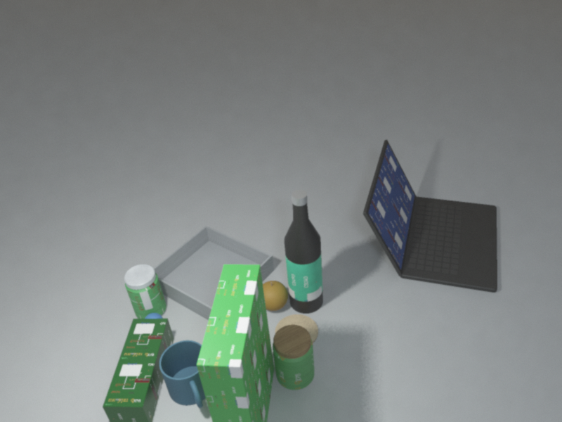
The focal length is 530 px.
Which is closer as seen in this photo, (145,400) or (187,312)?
(145,400)

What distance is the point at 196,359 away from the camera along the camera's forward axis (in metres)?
1.07

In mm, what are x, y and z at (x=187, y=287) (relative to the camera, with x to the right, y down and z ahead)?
(-224, 182, 1269)

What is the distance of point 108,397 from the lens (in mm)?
970

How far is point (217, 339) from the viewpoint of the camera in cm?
77.7

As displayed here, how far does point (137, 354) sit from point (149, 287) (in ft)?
0.51

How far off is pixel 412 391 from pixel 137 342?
21.52 inches

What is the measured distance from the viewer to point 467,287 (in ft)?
3.93

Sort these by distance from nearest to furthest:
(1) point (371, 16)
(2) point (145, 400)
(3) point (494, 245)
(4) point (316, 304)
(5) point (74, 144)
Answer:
1. (2) point (145, 400)
2. (4) point (316, 304)
3. (3) point (494, 245)
4. (5) point (74, 144)
5. (1) point (371, 16)

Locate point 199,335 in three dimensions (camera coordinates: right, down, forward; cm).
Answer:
(-17.7, 27.0, 115.5)

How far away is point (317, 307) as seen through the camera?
1179mm

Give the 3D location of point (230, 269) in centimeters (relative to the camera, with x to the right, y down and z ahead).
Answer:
(-8.5, 9.8, 89.1)

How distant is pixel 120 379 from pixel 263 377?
0.915ft

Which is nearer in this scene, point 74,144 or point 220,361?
point 220,361

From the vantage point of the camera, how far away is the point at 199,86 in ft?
7.15

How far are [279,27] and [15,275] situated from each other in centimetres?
183.4

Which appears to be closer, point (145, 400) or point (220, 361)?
point (220, 361)

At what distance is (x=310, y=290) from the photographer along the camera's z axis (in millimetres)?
1137

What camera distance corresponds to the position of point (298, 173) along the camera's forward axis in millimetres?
1621

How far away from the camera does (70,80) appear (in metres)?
2.33

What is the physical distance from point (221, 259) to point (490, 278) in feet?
2.10

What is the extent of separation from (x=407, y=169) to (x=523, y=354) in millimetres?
681

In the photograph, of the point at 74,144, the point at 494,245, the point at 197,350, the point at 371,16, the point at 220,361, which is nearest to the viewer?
the point at 220,361
